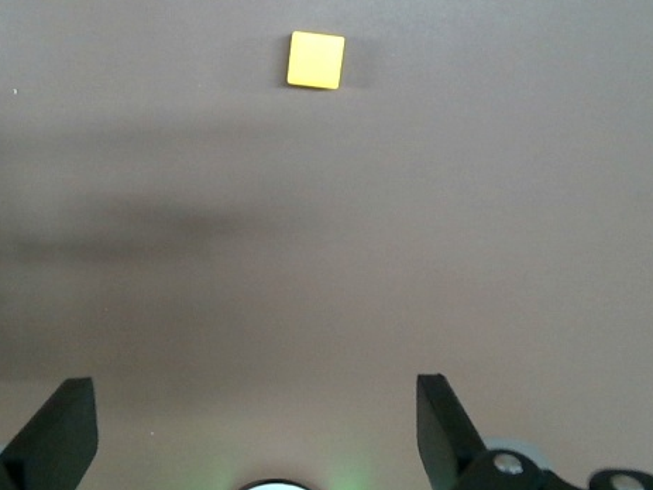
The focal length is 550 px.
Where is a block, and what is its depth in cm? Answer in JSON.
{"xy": [318, 58], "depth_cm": 52.8}
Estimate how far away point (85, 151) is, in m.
0.59
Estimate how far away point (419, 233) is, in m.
0.61
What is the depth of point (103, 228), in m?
0.62
